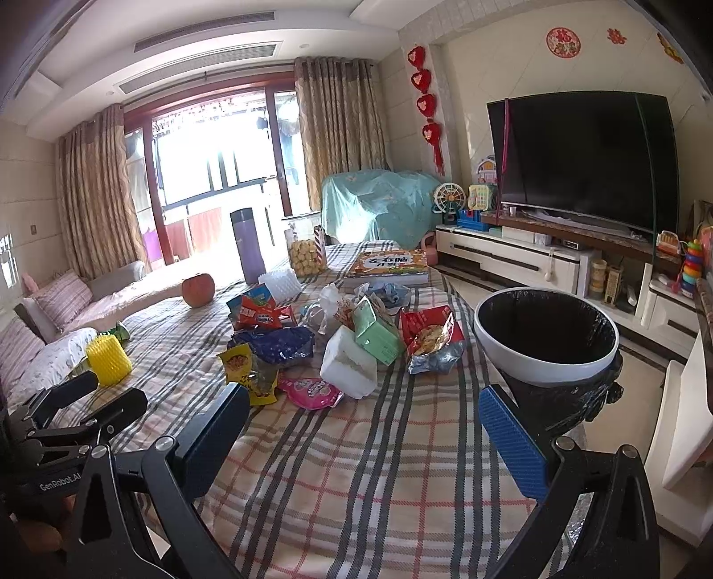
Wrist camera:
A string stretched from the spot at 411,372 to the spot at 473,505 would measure 0.15 m.
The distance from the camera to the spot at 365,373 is 0.24 m.
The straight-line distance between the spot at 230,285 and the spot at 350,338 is 0.54 m.
